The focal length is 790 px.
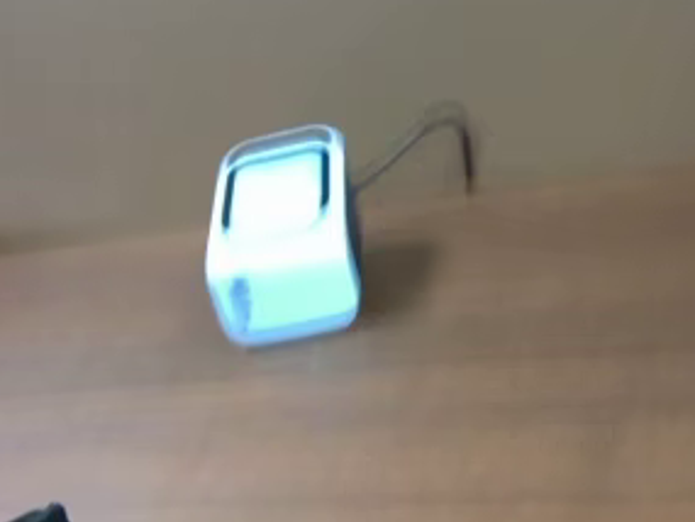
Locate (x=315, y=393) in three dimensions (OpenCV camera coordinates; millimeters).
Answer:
(-16, 74, 449)

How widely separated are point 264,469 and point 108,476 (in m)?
0.09

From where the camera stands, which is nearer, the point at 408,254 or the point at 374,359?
the point at 374,359

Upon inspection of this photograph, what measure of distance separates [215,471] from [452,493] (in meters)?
0.13

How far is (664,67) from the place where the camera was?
54.2 cm

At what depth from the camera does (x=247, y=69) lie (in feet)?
2.10

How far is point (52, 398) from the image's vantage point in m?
0.53

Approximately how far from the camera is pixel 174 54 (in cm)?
65.2

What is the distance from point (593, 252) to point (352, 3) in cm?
25.6

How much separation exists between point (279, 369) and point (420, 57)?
262 mm

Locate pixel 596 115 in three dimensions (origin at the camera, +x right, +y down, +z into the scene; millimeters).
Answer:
(187, -109, 575)

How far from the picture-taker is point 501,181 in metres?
0.62

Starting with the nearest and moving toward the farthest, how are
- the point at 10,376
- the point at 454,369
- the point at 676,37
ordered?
1. the point at 454,369
2. the point at 676,37
3. the point at 10,376

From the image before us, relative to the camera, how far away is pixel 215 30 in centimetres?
62.9

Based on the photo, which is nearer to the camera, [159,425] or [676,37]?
[159,425]

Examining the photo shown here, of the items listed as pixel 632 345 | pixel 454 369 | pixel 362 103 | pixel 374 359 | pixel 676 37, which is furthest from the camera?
pixel 362 103

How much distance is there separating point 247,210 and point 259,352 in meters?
0.09

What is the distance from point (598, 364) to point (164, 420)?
0.807 feet

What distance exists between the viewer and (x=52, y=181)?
75.4cm

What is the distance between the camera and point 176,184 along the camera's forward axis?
717 mm

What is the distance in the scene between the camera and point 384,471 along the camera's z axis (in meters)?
0.37

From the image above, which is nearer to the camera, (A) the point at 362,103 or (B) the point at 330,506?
(B) the point at 330,506

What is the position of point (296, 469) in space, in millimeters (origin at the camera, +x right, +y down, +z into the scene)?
(-24, 103, 396)
